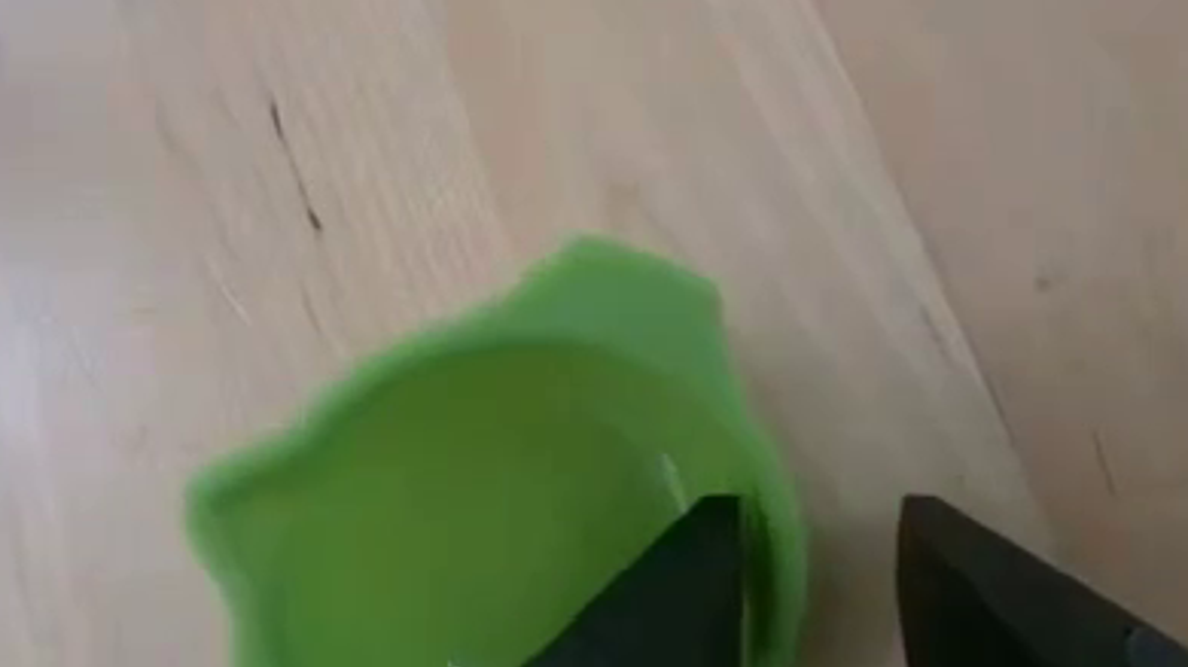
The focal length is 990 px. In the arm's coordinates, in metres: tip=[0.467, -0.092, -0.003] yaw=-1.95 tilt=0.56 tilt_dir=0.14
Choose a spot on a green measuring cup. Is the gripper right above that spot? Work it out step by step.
Green measuring cup: pixel (482, 525)
Going straight down, the gripper lands at: (845, 554)
Error right in the picture: about -0.037 m
Error up in the picture: about 0.003 m
Picture right, in the arm's axes = (cos(yaw), sin(yaw)) = (cos(-1.95), sin(-1.95)) = (-0.370, -0.929)
Picture up, in the arm's axes = (-sin(yaw), cos(yaw)) = (0.929, -0.370)
Move = error right * picture right + error up * picture up = -0.037 * (-0.370, -0.929) + 0.003 * (0.929, -0.370) = (0.016, 0.033) m
New position = tip + move = (0.467, -0.092) + (0.016, 0.033) = (0.483, -0.059) m
Length of the move = sqrt(0.016^2 + 0.033^2) = 0.037 m
Lined up (within 0.02 m)? 0.037 >= 0.02, so no
